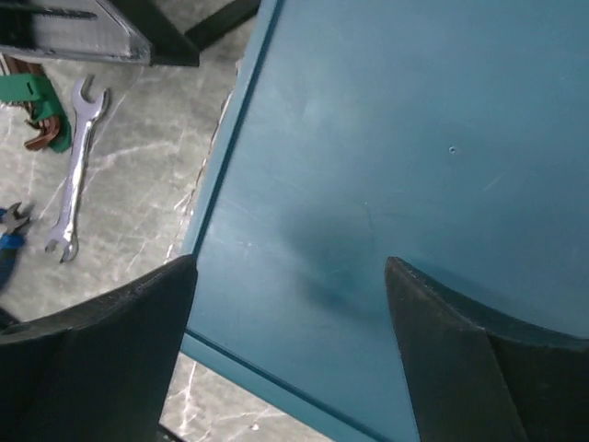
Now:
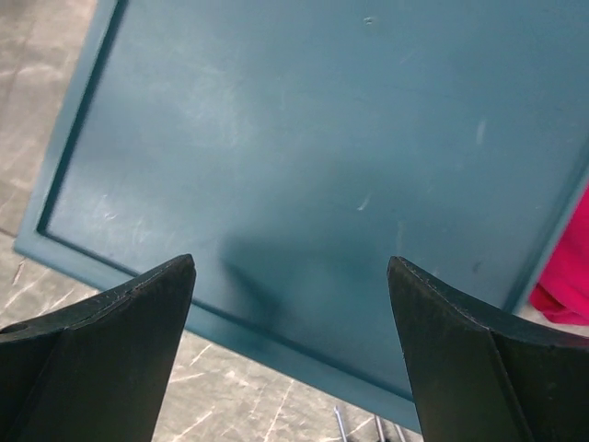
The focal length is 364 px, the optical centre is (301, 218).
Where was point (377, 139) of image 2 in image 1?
[463, 260]
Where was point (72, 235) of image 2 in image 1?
[196, 326]
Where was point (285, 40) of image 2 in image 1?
[373, 169]
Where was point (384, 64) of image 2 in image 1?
[469, 190]
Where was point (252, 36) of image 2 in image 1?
[343, 166]
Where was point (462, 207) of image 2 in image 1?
[553, 328]
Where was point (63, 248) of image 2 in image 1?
[190, 337]
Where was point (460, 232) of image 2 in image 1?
hidden
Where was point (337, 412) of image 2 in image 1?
out of view
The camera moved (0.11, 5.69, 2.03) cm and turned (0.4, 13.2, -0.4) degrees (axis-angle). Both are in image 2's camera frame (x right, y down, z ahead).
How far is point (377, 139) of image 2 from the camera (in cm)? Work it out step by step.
Same point in image 1: (463, 260)
Lens distortion: small
With the camera's turn undone = (463, 260) rotated by (-0.4, -13.2, 0.4) degrees = (370, 260)
Shift in y = 260 - 139 = 121 px
Pixels from centre = 260 - 218 = 42 px
Depth = (focal length × move down - pixels from centre × move ahead) / shift = (364 × 5.69 - 42 × 2.03) / 121 = (2071.16 - 85.26) / 121 = 1985.9 / 121 = 16.4 cm
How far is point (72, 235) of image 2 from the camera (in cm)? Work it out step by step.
Same point in image 1: (196, 326)
Lens distortion: small
With the camera's turn undone = (196, 326) rotated by (-0.4, -13.2, 0.4) degrees = (96, 339)
Shift in y = 339 - 235 = 104 px
Pixels from centre = 339 - 218 = 121 px
Depth = (focal length × move down - pixels from centre × move ahead) / shift = (364 × 5.69 - 121 × 2.03) / 104 = (2071.16 - 245.63) / 104 = 1825.53 / 104 = 17.6 cm
